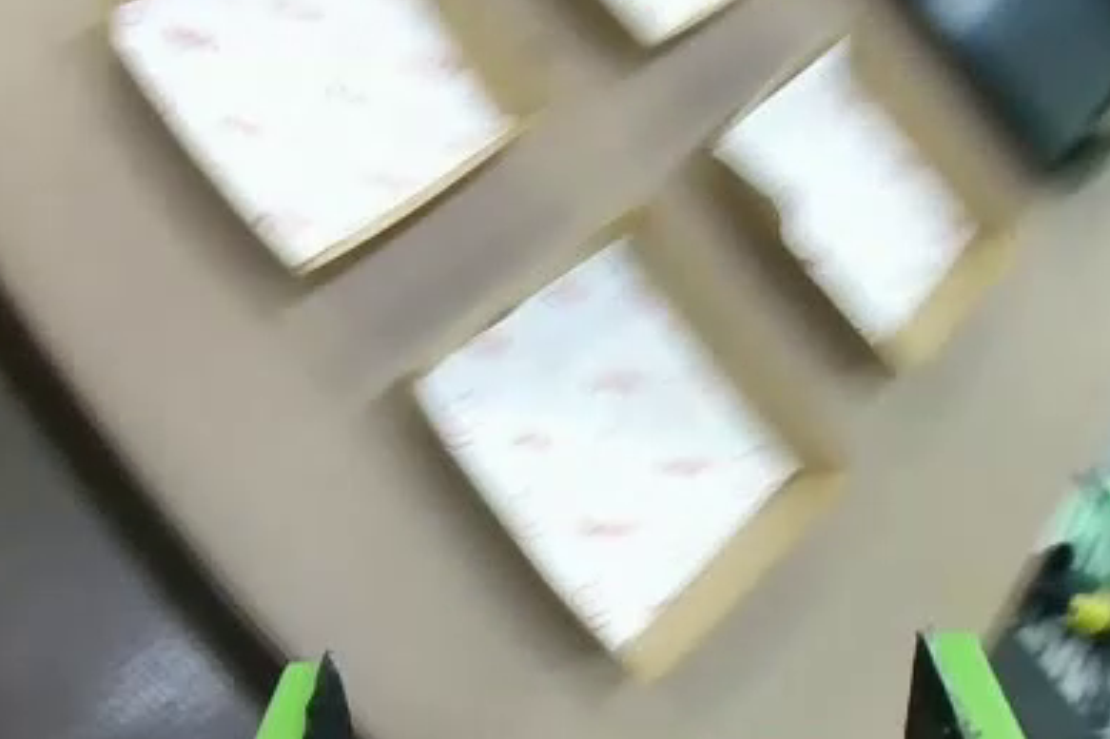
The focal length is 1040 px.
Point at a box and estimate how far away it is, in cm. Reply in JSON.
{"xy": [652, 495], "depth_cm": 41.8}
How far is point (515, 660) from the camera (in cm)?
37.0
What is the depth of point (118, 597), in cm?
31.1
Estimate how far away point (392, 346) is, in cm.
38.9
